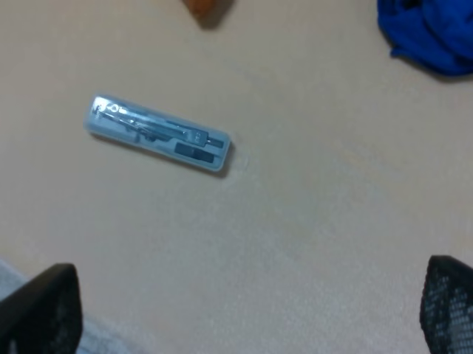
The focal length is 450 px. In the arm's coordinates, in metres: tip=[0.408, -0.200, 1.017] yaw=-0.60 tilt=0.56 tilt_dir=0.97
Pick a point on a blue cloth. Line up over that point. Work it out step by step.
Blue cloth: pixel (429, 32)
Spot straight below the gripper: (229, 261)
Offset right in the picture ≈ 0.175 m
Offset up in the picture ≈ 0.201 m
Picture right, in the arm's axes = (cos(yaw), sin(yaw)) = (cos(-0.60), sin(-0.60)) = (0.825, -0.565)
Picture up, in the arm's axes = (-sin(yaw), cos(yaw)) = (0.565, 0.825)
Move = offset right × picture right + offset up × picture up = 0.175 × (0.825, -0.565) + 0.201 × (0.565, 0.825) = (0.258, 0.067) m
New position = tip + move = (0.408, -0.200) + (0.258, 0.067) = (0.666, -0.133) m
Distance to move = √(0.258² + 0.067²) = 0.267 m
Lined up to begin with (within 0.02 m)? 0.267 ≥ 0.02, so no
